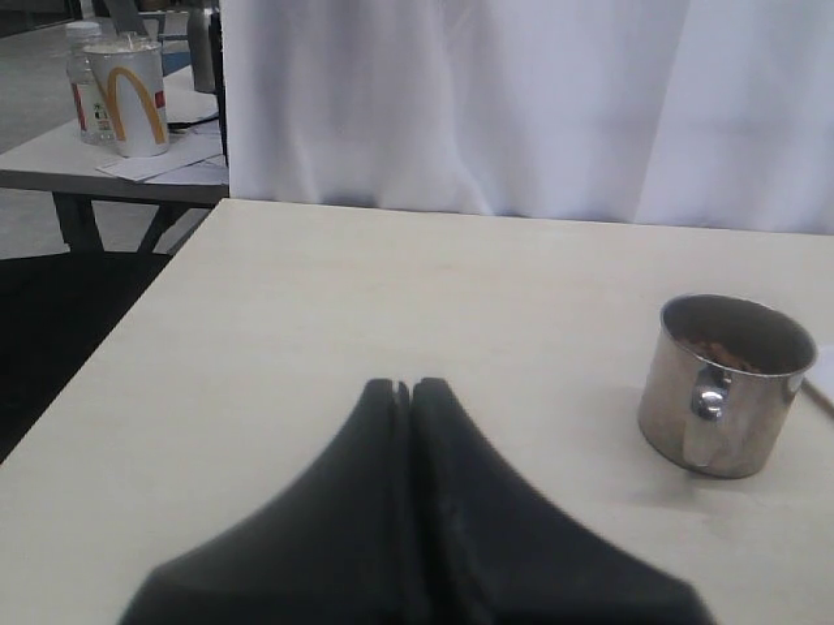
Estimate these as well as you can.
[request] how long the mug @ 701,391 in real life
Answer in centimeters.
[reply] 10.8 cm
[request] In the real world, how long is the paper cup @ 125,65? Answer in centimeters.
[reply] 14.5 cm
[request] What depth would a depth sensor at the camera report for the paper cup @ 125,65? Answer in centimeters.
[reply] 79.3 cm
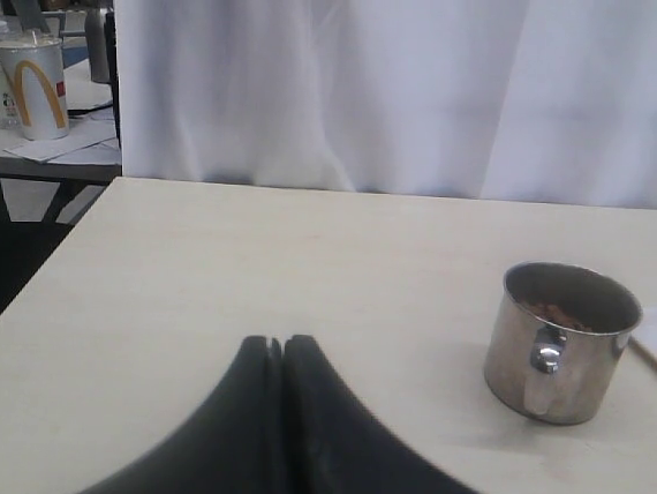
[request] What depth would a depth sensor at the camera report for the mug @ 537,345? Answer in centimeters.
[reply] 34.2 cm
